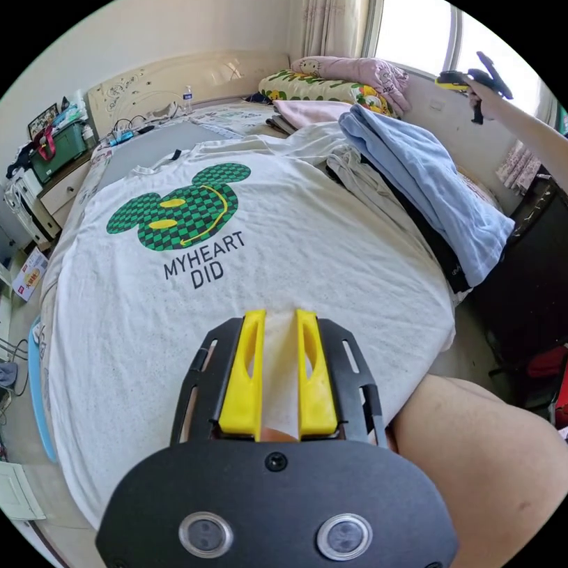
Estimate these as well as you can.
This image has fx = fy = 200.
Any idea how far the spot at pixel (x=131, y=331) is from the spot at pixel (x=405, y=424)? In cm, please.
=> 29.6
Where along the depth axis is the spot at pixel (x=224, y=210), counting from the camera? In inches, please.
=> 11.5
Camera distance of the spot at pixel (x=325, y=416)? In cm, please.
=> 5.8
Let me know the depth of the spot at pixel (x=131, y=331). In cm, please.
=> 17.4
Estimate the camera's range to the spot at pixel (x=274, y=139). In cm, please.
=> 47.1
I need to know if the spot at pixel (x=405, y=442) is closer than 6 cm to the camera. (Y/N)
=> N
